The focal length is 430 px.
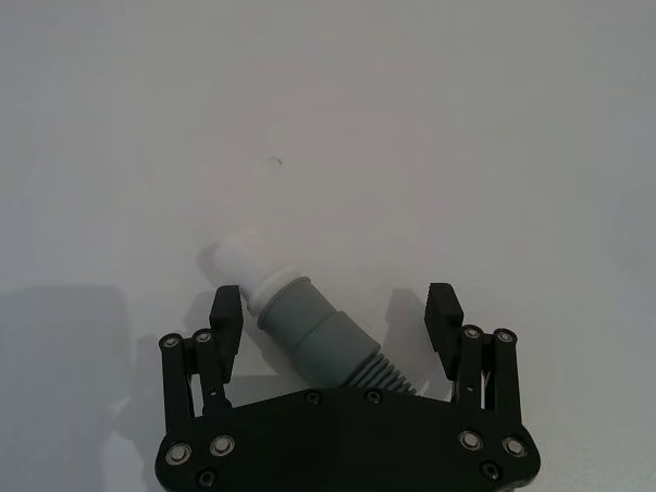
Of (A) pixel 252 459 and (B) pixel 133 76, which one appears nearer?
(A) pixel 252 459

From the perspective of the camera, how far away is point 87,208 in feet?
0.616

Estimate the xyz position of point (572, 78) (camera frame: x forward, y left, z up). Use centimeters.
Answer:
(23.0, -13.1, 8.9)

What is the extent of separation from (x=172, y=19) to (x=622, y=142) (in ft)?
0.789

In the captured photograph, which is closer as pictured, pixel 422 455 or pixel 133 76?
pixel 422 455

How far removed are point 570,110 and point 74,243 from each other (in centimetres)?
24.7

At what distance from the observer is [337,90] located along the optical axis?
21.4 cm

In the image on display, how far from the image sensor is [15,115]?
0.202 metres

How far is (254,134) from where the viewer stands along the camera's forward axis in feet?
0.666

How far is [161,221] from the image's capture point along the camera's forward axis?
18.7cm

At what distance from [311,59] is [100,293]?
151 mm

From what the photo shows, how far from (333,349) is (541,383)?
84mm

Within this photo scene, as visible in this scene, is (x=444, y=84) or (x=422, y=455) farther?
(x=444, y=84)

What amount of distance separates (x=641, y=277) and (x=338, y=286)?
0.432 ft

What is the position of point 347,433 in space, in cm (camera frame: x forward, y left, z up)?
(10.4, -0.5, -4.6)

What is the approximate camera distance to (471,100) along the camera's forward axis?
0.714ft

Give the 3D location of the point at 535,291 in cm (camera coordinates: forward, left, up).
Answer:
(18.0, -8.7, -1.9)

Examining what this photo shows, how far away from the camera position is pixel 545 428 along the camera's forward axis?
0.518ft

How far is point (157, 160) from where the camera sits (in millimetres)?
197

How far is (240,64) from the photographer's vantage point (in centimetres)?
21.6

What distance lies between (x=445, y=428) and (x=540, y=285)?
0.100m
